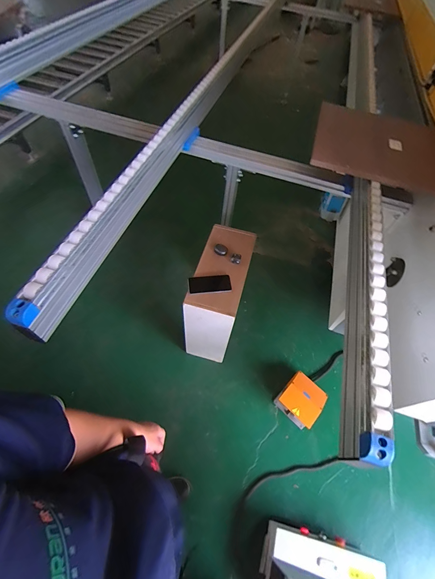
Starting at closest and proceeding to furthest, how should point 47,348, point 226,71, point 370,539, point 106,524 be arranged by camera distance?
point 106,524
point 370,539
point 226,71
point 47,348

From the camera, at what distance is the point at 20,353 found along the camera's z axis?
1.57m

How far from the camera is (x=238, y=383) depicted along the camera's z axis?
4.466ft

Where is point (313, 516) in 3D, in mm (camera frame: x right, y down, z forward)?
(391, 923, 1088)

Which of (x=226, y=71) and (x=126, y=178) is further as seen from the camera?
(x=226, y=71)

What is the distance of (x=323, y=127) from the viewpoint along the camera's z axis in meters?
0.93

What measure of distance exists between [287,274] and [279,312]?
0.30 metres

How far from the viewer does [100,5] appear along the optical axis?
5.960 feet

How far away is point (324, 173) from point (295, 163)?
0.12 meters

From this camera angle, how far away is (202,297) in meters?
1.01

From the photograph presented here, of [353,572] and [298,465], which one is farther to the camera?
[298,465]

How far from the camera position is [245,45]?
1660 millimetres

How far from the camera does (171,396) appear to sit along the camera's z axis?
131.1 centimetres

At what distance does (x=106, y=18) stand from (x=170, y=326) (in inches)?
92.15

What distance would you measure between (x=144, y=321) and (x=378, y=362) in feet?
4.45

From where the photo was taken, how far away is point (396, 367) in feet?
2.58

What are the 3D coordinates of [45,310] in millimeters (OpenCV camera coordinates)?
(-369, 45, 574)

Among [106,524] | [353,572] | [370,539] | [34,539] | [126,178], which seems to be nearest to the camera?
[34,539]

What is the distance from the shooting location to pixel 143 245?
68.90 inches

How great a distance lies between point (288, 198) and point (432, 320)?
1483mm

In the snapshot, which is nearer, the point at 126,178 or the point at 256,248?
the point at 126,178

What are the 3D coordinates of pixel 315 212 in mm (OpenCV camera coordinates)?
(733, -573, 2002)

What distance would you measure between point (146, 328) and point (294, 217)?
1331 millimetres
